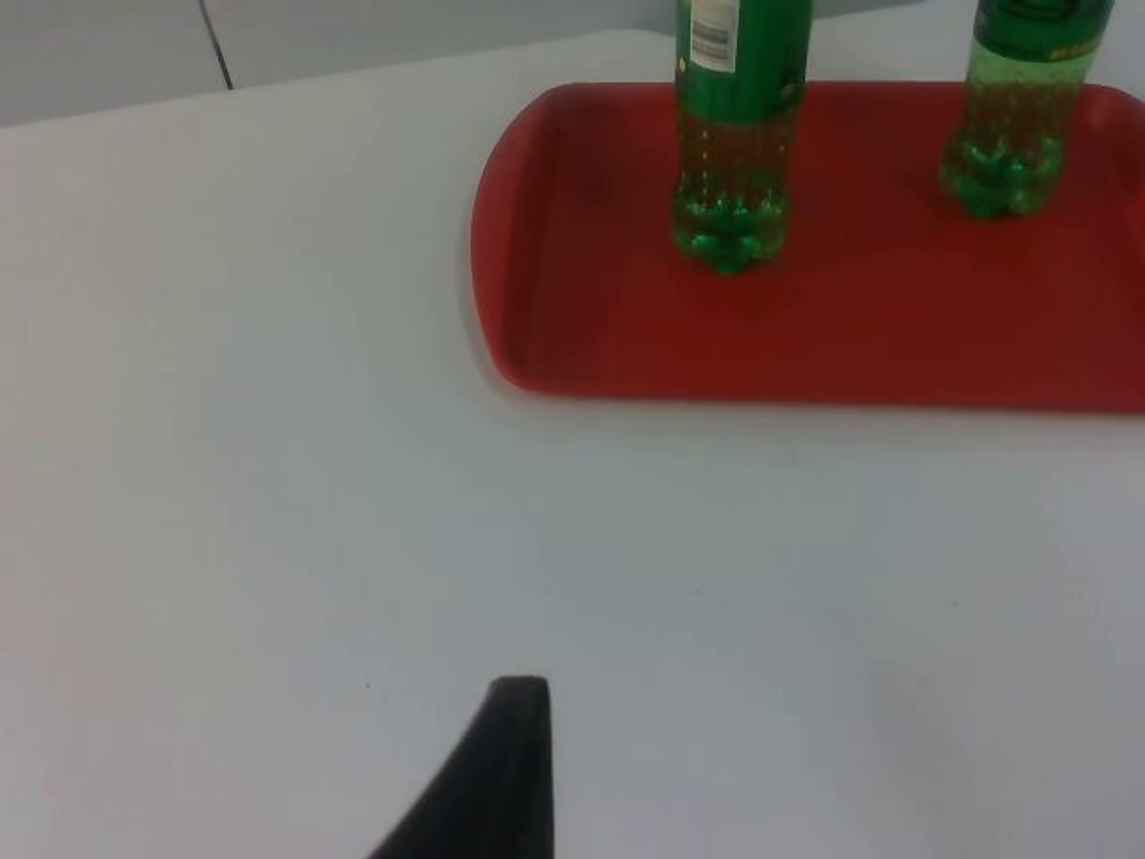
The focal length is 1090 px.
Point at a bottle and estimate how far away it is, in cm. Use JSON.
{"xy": [741, 49], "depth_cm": 47.7}
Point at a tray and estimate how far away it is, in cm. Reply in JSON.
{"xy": [897, 299], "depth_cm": 55.8}
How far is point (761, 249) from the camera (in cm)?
57.0
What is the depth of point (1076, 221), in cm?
59.0
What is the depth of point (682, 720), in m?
0.421
